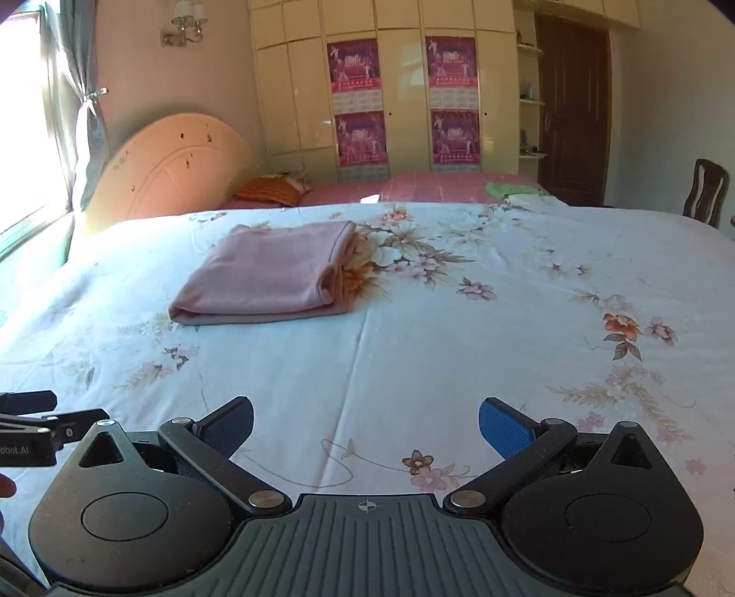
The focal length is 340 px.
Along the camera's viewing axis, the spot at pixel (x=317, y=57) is 2074 millimetres out.
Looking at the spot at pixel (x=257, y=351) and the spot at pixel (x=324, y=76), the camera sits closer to the spot at pixel (x=257, y=351).
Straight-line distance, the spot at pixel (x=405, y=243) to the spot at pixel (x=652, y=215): 676 millimetres.
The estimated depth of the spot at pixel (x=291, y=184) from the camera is 1996 millimetres.
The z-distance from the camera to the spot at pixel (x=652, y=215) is 620 millimetres.
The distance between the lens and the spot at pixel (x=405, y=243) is 576 millimetres.
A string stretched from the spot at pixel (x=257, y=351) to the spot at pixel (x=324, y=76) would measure 2645 millimetres.
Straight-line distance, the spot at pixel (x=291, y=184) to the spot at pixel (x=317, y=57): 1197 millimetres.
